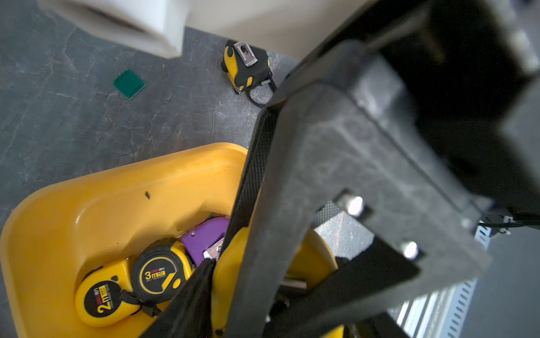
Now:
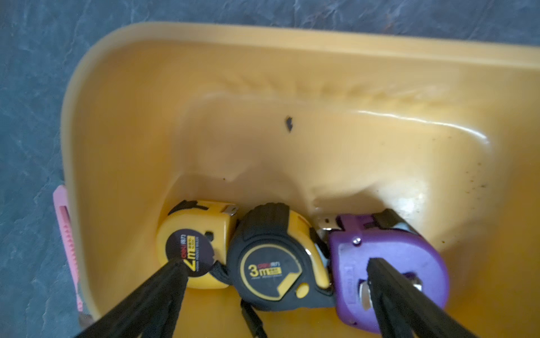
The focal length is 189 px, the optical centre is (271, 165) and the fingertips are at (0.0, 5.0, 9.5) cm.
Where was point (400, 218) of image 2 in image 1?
[214, 213]
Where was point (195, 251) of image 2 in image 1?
[108, 294]
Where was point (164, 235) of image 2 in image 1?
[81, 296]
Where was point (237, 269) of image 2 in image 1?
[137, 280]
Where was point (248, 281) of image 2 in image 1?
[144, 285]
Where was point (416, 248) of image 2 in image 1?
[221, 222]
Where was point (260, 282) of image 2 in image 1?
[151, 282]
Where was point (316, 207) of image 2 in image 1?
[179, 230]
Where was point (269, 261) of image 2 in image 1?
[158, 267]
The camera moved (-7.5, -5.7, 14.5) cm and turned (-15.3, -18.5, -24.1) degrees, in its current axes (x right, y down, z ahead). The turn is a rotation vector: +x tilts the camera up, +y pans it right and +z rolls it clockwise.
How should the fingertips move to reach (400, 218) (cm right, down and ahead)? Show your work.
Match in image 1: (214, 213)
Lens distortion: small
With the camera's turn undone = (214, 213) rotated by (15.3, 18.5, 24.1) degrees = (272, 148)
Parallax in x = 272 - 400 = -128 px
Pixels from centre = 272 - 271 = 1 px
Depth = (focal length × move right - pixels from centre × move ahead) / parallax = (189 × (-7.5) - 1 × 14.5) / (-128) = (-1417.5 - 14.5) / (-128) = -1432 / (-128) = 11.2 cm
Right of the camera ≈ 7.7 cm
Down from the camera ≈ 2.9 cm
Offset = (right, down, depth) - fingertips = (7.7, 2.9, 11.2) - (0.0, 5.0, 9.5) = (7.7, -2.1, 1.7) cm
Between the fingers? no
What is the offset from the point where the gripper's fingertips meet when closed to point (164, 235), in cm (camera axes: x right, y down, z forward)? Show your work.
Match in image 1: (81, 296)
Lens distortion: small, but non-square pixels can throw off triangulation
Estimated depth ≈ 13.1 cm
Right of the camera ≈ -7.4 cm
Down from the camera ≈ 4.6 cm
Offset = (right, down, depth) - fingertips = (-7.4, 4.6, 13.1) - (0.0, 5.0, 9.5) = (-7.4, -0.4, 3.6) cm
Between the fingers? no
